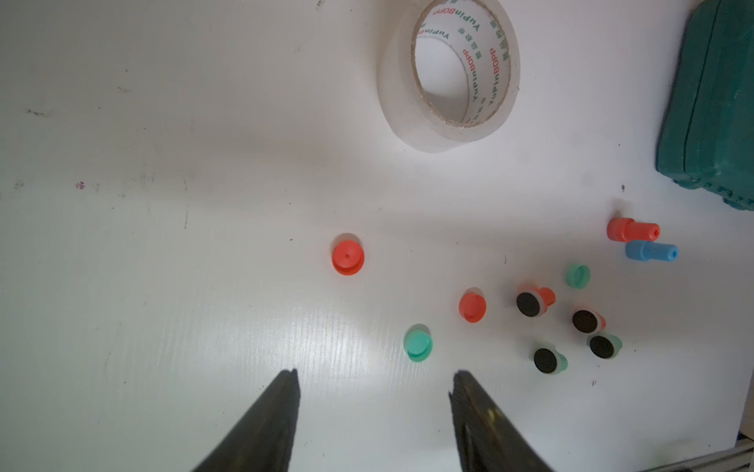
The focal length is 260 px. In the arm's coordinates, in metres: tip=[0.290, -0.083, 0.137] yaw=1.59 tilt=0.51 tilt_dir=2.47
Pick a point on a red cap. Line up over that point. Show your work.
Red cap: at (347, 257)
Going straight down, the gripper lands at: (324, 290)
Gap right in the picture ≈ 0.019 m
Gap up in the picture ≈ 0.025 m
Picture right, in the arm's axes = (cos(yaw), sin(yaw)) = (cos(1.59), sin(1.59)) = (-0.019, 1.000)
Picture up, in the arm's axes = (-sin(yaw), cos(yaw)) = (-1.000, -0.019)
Move = gap right × picture right + gap up × picture up = 0.019 × (-0.019, 1.000) + 0.025 × (-1.000, -0.019) = (-0.025, 0.019) m
Goal = tip + move = (0.290, -0.083) + (-0.025, 0.019) = (0.265, -0.064) m
Length of the move = √((-0.025)² + 0.019²) = 0.031 m
Lined up before moving (within 0.02 m)? 0.031 ≥ 0.02, so no
